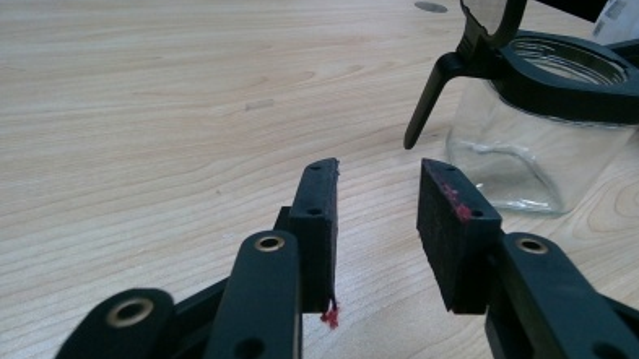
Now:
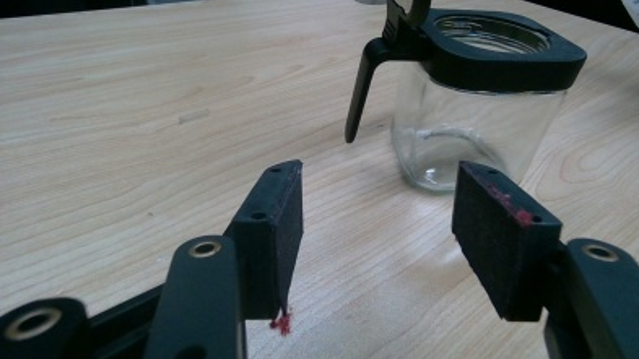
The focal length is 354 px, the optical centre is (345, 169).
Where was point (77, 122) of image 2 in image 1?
[155, 98]
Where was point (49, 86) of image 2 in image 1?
[132, 62]
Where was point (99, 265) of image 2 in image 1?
[174, 232]
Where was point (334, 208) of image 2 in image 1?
[386, 210]
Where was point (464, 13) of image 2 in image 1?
[538, 36]
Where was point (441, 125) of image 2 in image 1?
[503, 144]
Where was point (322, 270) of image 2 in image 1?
[373, 267]
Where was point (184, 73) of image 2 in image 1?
[251, 62]
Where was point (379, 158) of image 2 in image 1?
hidden
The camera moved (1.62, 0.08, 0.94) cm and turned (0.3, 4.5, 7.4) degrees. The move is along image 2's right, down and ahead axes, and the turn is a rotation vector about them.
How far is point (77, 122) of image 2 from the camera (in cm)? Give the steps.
Match in image 1: (155, 98)
Lens distortion: small
With the camera's turn undone = (155, 98) rotated by (-0.3, -4.5, -7.4) degrees = (110, 125)
Disparity in x = 110 - 77 = 33 px
Pixels from centre = 110 - 345 = -235 px
Depth = (focal length * move right - pixels from centre * move ahead) / disparity = (354 * 1.62 - (-235) * 0.94) / 33 = (573.48 - (-220.9)) / 33 = 794.38 / 33 = 24.1 cm
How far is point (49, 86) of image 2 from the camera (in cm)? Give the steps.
Match in image 1: (132, 62)
Lens distortion: small
With the camera's turn undone = (132, 62) rotated by (-0.3, -4.5, -7.4) degrees = (80, 90)
Disparity in x = 80 - 49 = 31 px
Pixels from centre = 80 - 345 = -265 px
Depth = (focal length * move right - pixels from centre * move ahead) / disparity = (354 * 1.62 - (-265) * 0.94) / 31 = (573.48 - (-249.1)) / 31 = 822.58 / 31 = 26.5 cm
